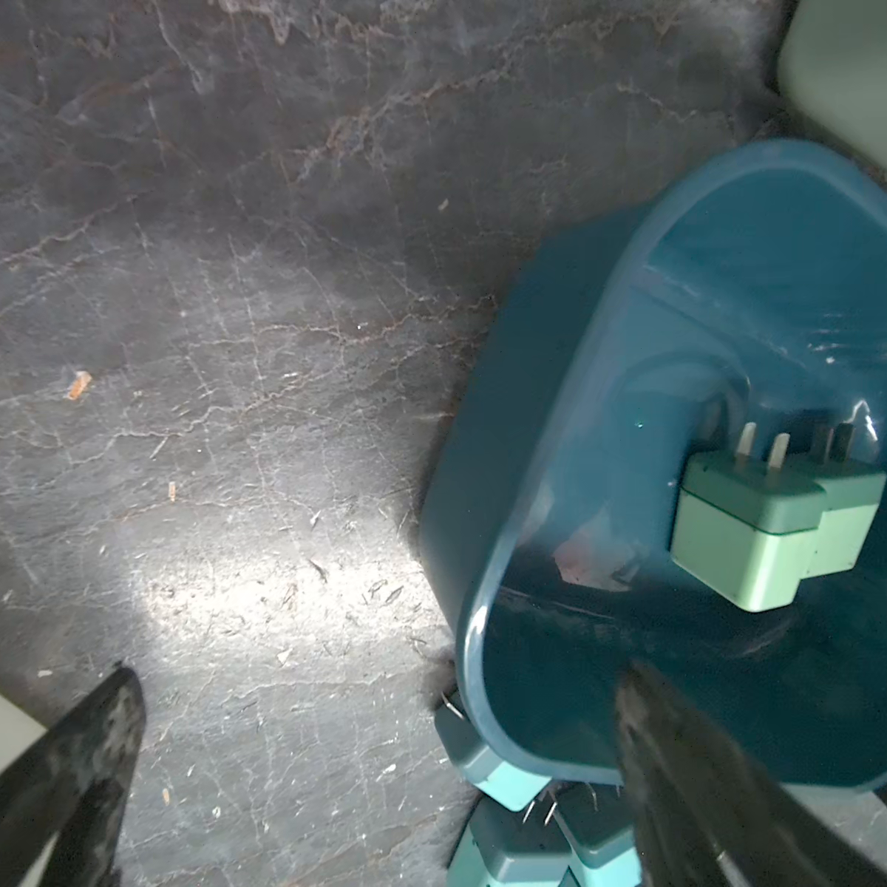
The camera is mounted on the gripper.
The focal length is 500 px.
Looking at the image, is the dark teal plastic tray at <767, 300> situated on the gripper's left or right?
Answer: right
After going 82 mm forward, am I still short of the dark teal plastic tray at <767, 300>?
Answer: yep
